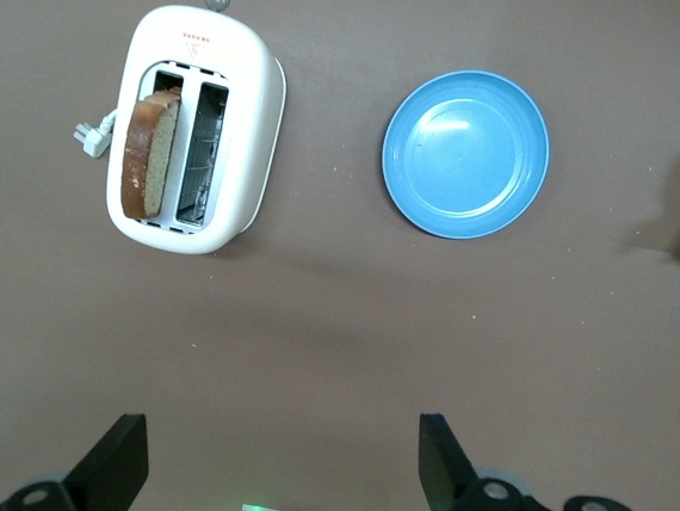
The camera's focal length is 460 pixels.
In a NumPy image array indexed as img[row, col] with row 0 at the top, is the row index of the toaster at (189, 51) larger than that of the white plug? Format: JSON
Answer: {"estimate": "no"}
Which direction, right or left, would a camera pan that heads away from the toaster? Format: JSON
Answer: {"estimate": "right"}
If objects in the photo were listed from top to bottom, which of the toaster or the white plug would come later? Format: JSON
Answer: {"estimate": "the white plug"}
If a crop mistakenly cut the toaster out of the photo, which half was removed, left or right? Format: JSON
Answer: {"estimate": "left"}
